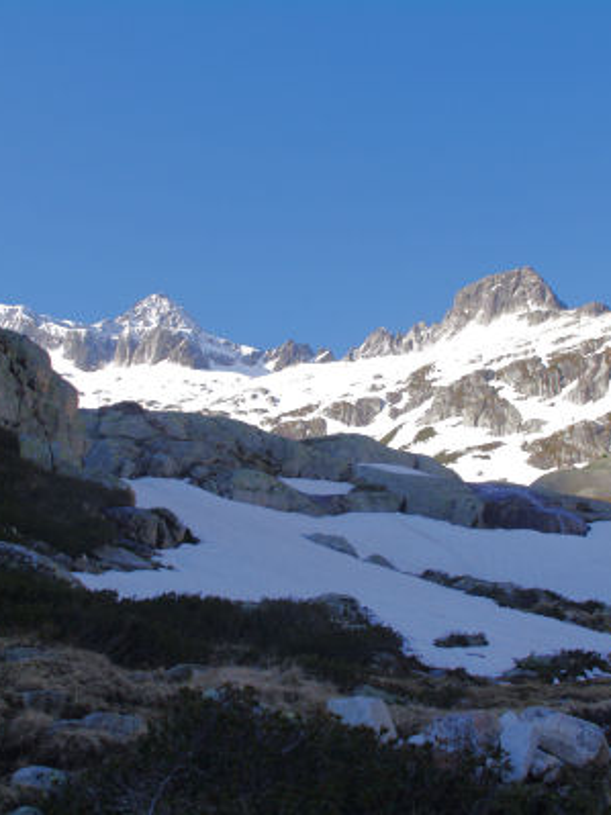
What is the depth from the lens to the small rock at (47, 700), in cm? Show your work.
Edge pixels: (20, 695), (67, 705)
Physical span across the line of sight ≈ 40.2 cm
Span in the image = √((67 - 20)² + (705 - 695)²) = 48 px
Focal length ≈ 670 px
Distance from the camera = focal length × physical span / span in the image = 670 × 40.2 / 48 = 561.1 cm
